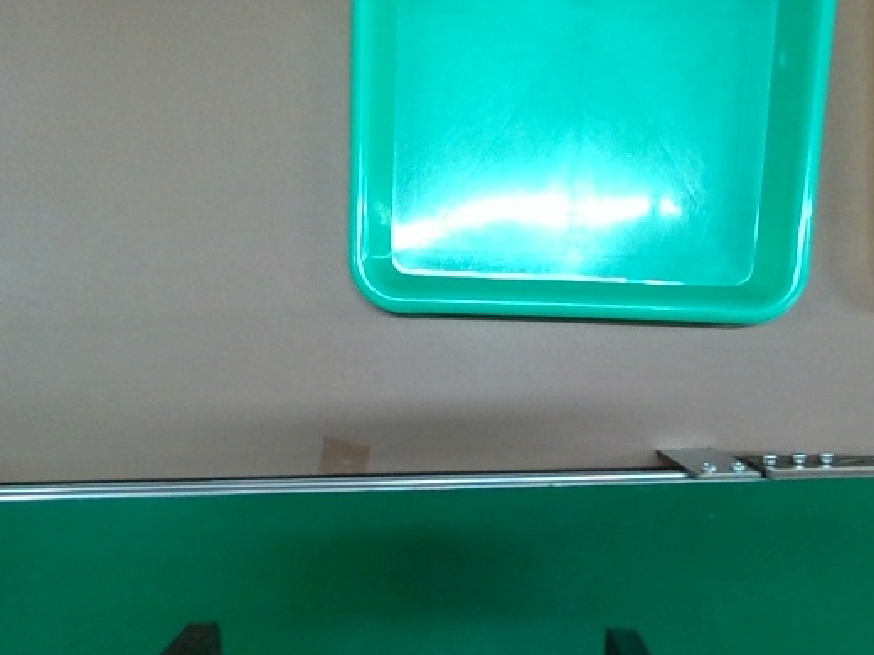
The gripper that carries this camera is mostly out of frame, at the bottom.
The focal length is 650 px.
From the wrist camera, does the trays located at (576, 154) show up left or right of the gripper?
Right
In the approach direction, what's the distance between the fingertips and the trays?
229mm
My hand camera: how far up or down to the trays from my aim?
Up 179mm
